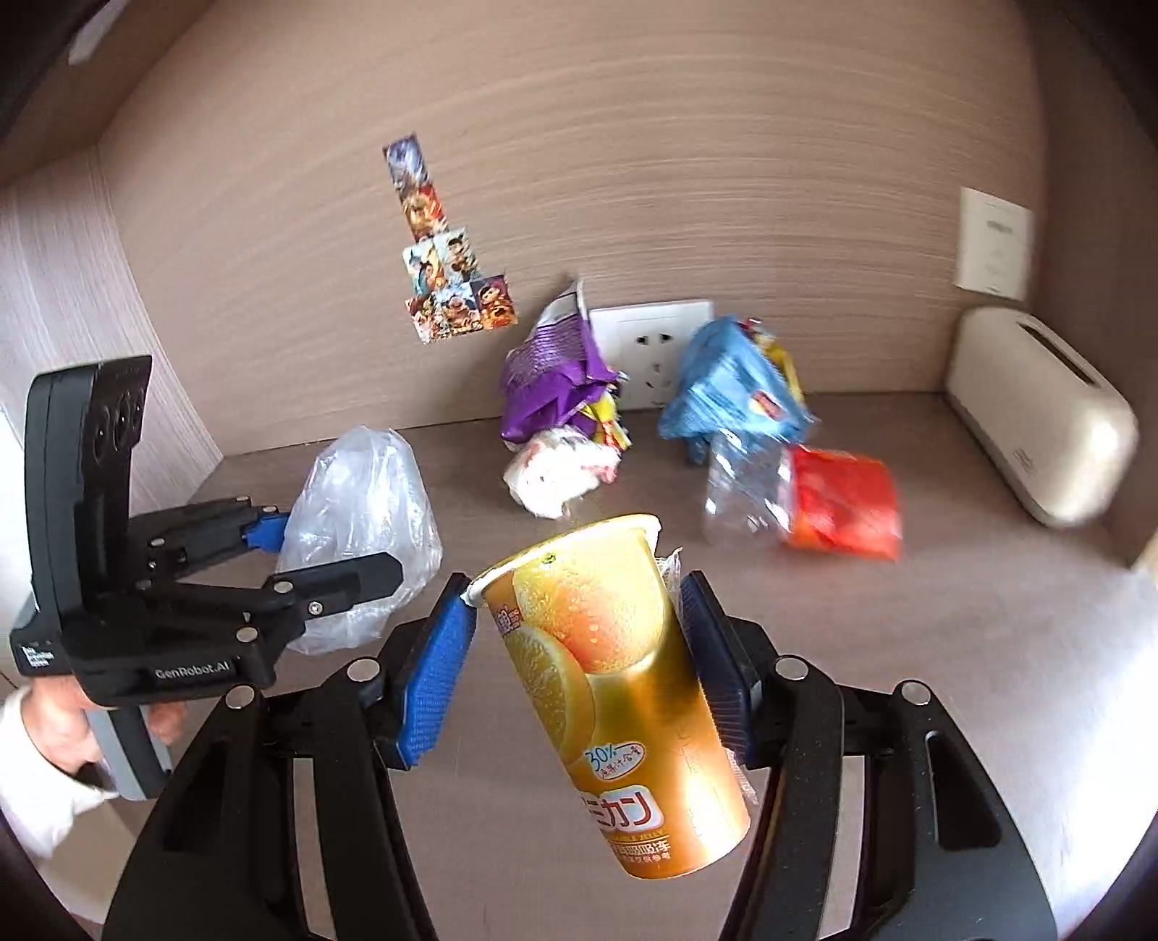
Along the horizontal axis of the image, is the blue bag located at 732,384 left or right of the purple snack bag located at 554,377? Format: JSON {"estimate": "right"}
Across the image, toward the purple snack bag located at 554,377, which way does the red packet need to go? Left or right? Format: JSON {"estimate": "left"}
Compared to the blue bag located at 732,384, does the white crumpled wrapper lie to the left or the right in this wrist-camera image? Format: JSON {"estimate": "left"}
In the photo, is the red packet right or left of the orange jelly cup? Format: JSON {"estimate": "right"}
